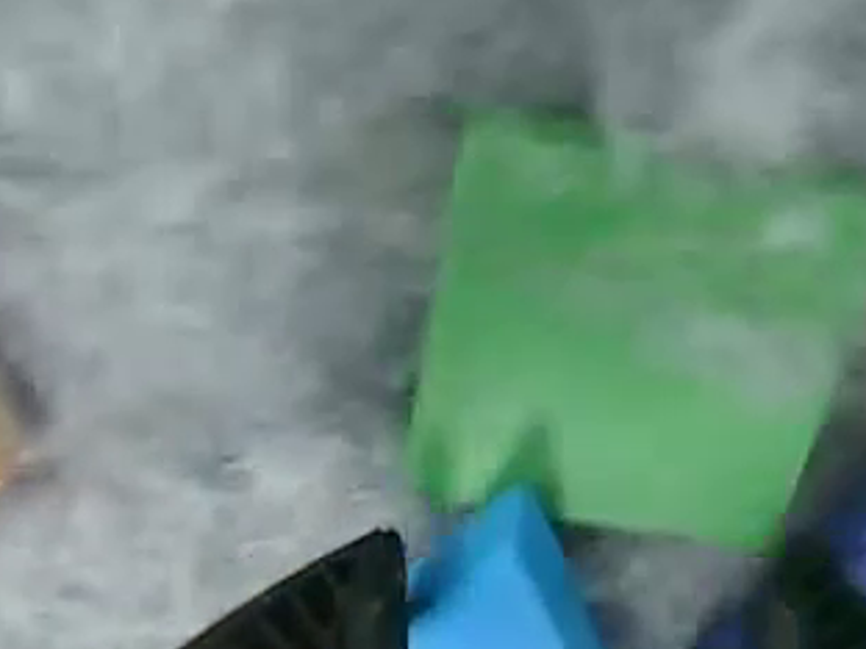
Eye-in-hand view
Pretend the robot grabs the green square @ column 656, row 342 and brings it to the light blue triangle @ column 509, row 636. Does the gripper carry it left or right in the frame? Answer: left
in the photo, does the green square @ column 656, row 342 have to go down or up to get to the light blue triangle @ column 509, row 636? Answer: down
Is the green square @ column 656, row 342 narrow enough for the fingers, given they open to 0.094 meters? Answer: Yes.
